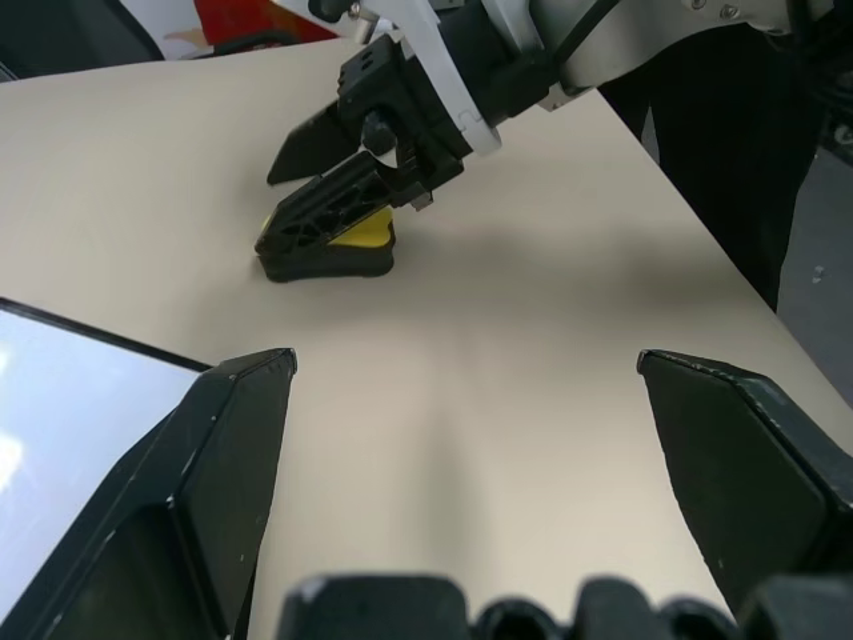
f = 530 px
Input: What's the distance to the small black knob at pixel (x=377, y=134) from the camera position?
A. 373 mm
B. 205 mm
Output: B
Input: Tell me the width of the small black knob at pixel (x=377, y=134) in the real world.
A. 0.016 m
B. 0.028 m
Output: A
